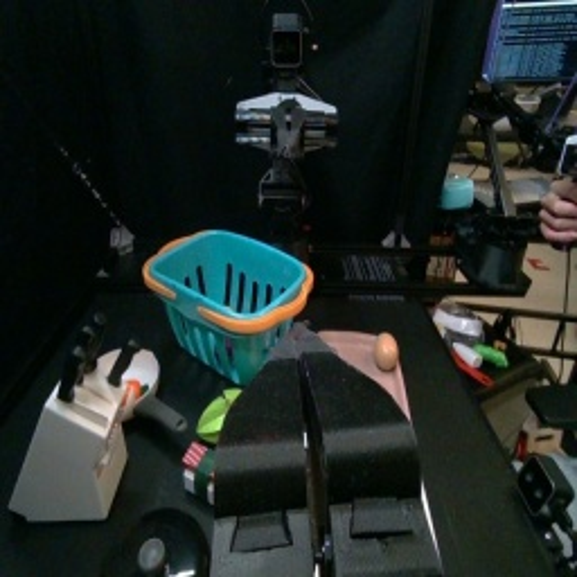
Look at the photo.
Prompt: How far from the camera would you say the spot at <233, 478> is, in centimetres? Tell me briefly.
Response: The range from the camera to the spot at <233, 478> is 7.0cm.

Prompt: please estimate depth for the spot at <226, 496>
Report lengths in centimetres. Tell me briefly.
Response: The depth of the spot at <226, 496> is 7.0cm.

Prompt: What distance separates the spot at <366, 483> from the camera, in centimetres? Tell me briefly.
Response: Along the camera's viewing axis, the spot at <366, 483> is 7.1cm out.

Prompt: Report the point-to-point distance between the spot at <226, 496> and the spot at <233, 478>. Report lengths in centimetres. Tell me briefly.
Response: The distance of the spot at <226, 496> from the spot at <233, 478> is about 0.3cm.

